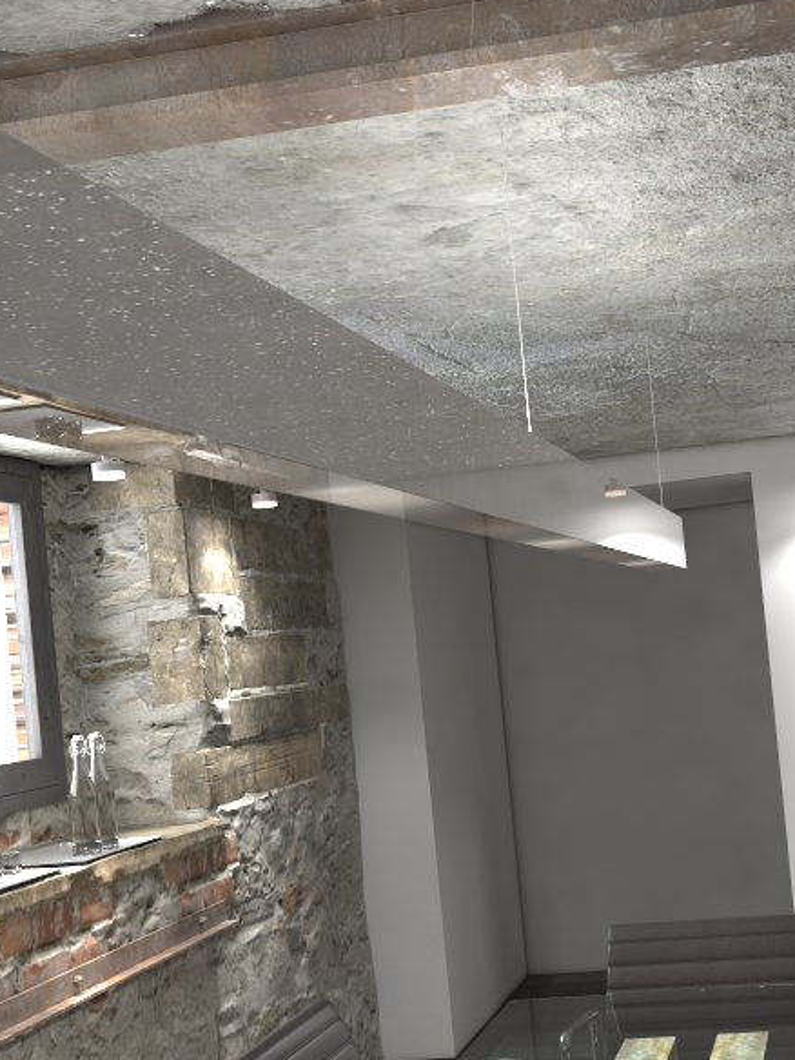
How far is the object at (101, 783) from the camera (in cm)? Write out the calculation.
Endpoints: (97, 731), (107, 847)
True size ≈ 30.1 cm
Size in the image = sqrt((107 - 97)^2 + (847 - 731)^2) = 116 px
Focal length ≈ 1610 px
Distance = focal length * true size / size in the image = 1610 * 30.1 / 116 = 417.8 cm
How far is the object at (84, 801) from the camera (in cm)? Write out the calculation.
Endpoints: (79, 734), (88, 854)
True size ≈ 30.4 cm
Size in the image = sqrt((88 - 79)^2 + (854 - 734)^2) = 120 px
Distance = focal length * true size / size in the image = 1610 * 30.4 / 120 = 407.9 cm
